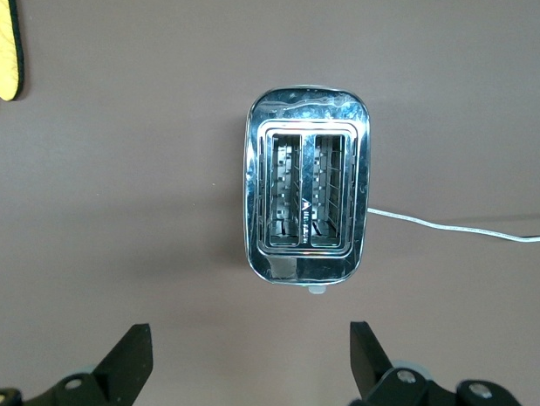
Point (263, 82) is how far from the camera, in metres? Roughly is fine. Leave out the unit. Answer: 0.57
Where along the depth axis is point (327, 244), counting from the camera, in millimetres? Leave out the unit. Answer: 433
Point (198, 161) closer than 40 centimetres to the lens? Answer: No.
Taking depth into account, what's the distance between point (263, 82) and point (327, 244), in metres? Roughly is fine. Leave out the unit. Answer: 0.30
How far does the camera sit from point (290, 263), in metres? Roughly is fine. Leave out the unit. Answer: 0.43
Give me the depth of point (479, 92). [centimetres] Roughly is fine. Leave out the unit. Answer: 57
